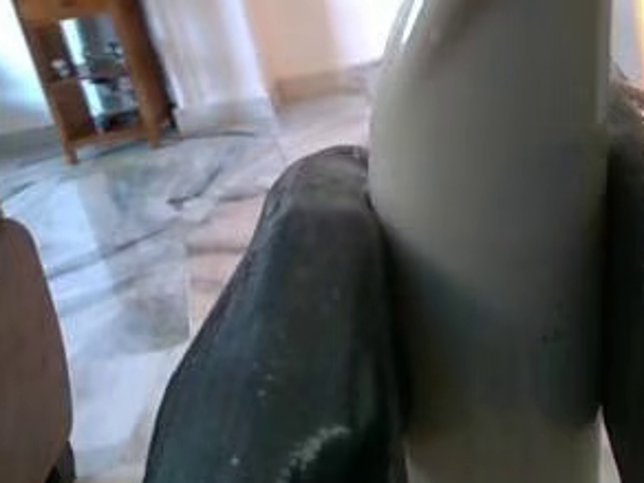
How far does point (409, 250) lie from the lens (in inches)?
3.00

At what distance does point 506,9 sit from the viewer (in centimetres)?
6.5

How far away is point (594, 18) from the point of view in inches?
2.71

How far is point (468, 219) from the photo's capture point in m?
0.073

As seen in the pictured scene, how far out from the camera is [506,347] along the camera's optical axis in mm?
79

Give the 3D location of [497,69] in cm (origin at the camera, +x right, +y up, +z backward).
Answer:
(1.4, 1.3, -6.7)

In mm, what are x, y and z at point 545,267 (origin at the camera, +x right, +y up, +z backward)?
(19, -2, -74)

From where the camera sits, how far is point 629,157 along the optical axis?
0.071 m

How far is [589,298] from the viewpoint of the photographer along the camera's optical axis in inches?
3.01

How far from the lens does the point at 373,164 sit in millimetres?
74

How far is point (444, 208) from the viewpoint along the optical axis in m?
0.073

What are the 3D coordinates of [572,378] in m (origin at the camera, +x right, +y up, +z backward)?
(0.023, -0.013, -0.081)
